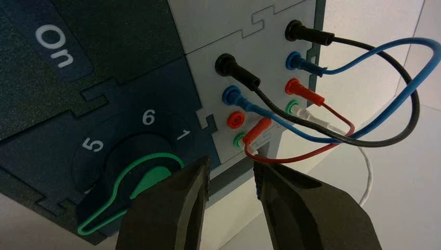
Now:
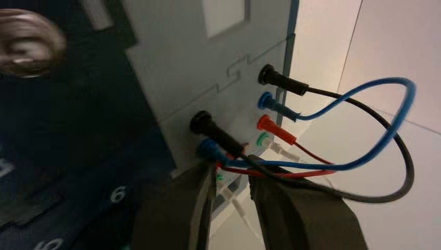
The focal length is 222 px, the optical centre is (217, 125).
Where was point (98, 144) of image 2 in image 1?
[135, 60]
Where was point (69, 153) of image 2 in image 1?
[114, 61]
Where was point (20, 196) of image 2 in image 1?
[77, 88]
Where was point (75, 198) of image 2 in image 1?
[115, 107]
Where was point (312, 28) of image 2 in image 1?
[362, 14]
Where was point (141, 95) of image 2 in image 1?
[172, 22]
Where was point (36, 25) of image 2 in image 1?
out of view
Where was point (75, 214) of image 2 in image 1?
[114, 123]
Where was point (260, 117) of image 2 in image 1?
[288, 81]
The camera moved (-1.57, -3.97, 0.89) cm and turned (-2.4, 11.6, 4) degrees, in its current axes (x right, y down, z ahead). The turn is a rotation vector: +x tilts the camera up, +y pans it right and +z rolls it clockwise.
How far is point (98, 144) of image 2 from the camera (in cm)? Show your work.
Same point in image 1: (135, 60)
Lens distortion: small
Corrected for the turn = (135, 60) rotated by (2.4, -11.6, -4) degrees = (72, 50)
Shift in y = 50 - 144 = -94 px
Pixels from centre = 50 - 125 = -75 px
Depth = (focal length · move down - pixels from centre · move ahead) / shift = (222 · (-3.97) - (-75) · 0.89) / (-94) = (-881.34 - (-66.75)) / (-94) = -814.59 / (-94) = 8.7 cm
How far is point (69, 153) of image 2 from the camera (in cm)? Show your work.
Same point in image 1: (114, 61)
Lens distortion: small
Corrected for the turn = (114, 61) rotated by (2.4, -11.6, -4) degrees = (45, 52)
Shift in y = 52 - 153 = -101 px
Pixels from centre = 52 - 125 = -73 px
Depth = (focal length · move down - pixels from centre · move ahead) / shift = (222 · (-3.97) - (-73) · 0.89) / (-101) = (-881.34 - (-64.97)) / (-101) = -816.37 / (-101) = 8.1 cm
